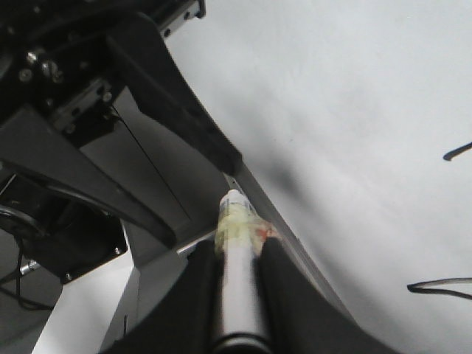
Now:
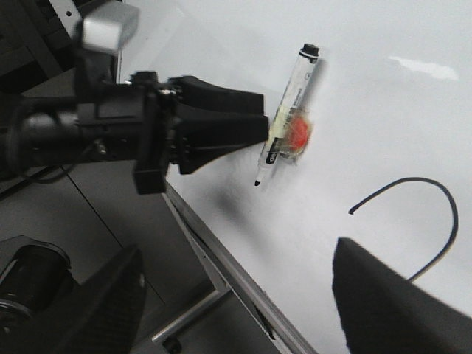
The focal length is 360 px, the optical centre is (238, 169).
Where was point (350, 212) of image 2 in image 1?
[446, 159]
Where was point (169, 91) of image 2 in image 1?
moved
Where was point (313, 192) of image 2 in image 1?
[388, 122]
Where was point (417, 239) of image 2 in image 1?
out of view
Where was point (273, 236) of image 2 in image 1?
[319, 175]
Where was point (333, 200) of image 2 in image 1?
[420, 137]
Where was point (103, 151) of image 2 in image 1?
moved
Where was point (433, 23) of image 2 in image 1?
out of view
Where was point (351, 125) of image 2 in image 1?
out of view
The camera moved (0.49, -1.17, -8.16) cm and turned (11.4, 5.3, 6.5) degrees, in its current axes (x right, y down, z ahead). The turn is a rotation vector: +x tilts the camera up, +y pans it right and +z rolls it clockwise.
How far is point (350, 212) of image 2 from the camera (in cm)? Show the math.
Match in image 1: (446, 159)
Lens distortion: small
Without the rotation = (446, 159) rotated by (-11.4, -5.3, -6.5) degrees = (407, 209)
Disparity in x = 407 − 350 = 57 px
Pixels from centre = 407 − 238 = 169 px
Depth = (focal length × move right − pixels from centre × move ahead) / disparity = (360 × 0.49 − 169 × (-8.16)) / 57 = (176.4 − (-1379.04)) / 57 = 1555.44 / 57 = 27.3 cm
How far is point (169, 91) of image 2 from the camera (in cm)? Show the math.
Match in image 1: it moved, so can't triangulate
Depth ≈ 27.1 cm
